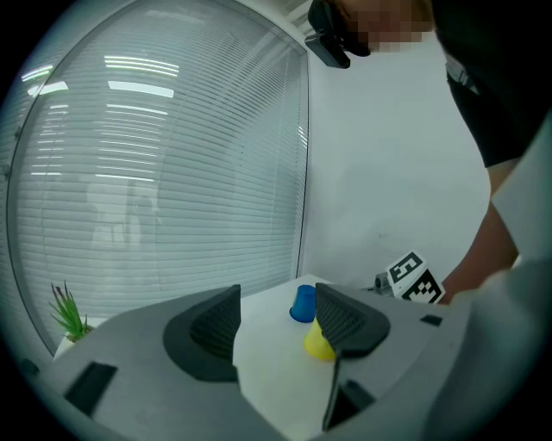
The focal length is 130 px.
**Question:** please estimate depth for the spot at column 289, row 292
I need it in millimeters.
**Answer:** 402 mm

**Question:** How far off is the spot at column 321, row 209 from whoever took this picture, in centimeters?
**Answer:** 57 cm

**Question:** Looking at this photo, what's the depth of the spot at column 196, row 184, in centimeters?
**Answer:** 31 cm

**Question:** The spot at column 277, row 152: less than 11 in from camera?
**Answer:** No

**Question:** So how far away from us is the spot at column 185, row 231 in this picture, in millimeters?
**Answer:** 303 mm

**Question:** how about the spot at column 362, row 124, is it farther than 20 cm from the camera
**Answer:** Yes

